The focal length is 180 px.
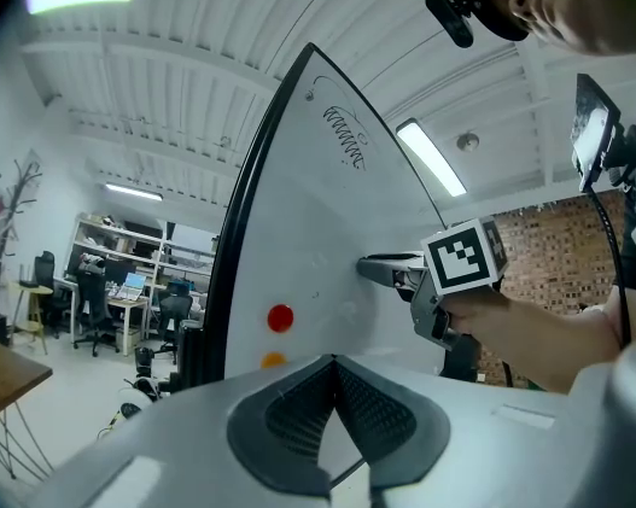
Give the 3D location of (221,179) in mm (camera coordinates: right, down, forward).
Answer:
(-1588, -1237, 2764)

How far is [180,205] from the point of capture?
333.7 cm

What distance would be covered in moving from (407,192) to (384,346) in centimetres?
45.9

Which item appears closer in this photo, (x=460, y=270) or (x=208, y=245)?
(x=460, y=270)

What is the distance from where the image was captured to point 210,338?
13.9 centimetres

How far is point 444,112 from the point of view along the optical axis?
4.087 feet

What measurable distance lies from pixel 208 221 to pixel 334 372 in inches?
167.55

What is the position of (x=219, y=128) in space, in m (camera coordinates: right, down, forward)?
(-1.181, -1.489, 1.829)

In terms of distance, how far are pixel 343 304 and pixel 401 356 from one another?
0.899 feet

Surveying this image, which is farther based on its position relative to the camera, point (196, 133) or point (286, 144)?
point (196, 133)

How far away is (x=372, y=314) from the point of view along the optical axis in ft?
1.01

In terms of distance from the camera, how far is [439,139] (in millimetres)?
1542

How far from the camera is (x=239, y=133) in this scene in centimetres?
190.7

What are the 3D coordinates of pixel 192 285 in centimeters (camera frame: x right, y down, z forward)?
(-252.7, 59.0, 328.6)

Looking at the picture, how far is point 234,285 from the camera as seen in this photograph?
0.16 m

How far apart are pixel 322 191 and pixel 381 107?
5.923ft

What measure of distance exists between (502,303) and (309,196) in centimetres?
26.6

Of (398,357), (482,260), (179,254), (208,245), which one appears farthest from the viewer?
(208,245)

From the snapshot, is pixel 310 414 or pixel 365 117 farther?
pixel 365 117

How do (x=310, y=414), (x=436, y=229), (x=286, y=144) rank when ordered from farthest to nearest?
1. (x=436, y=229)
2. (x=286, y=144)
3. (x=310, y=414)

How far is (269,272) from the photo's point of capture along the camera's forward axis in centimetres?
18.9

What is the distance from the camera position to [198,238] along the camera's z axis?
146.90 inches

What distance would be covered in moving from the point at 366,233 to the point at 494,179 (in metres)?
2.85
